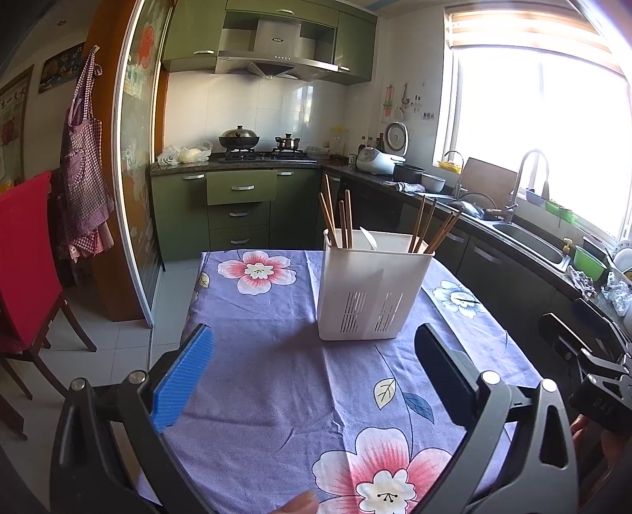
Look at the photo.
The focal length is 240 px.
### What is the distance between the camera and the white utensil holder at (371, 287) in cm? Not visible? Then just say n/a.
30.2 cm.

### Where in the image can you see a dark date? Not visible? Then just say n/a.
n/a

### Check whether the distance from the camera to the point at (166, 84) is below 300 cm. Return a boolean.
True

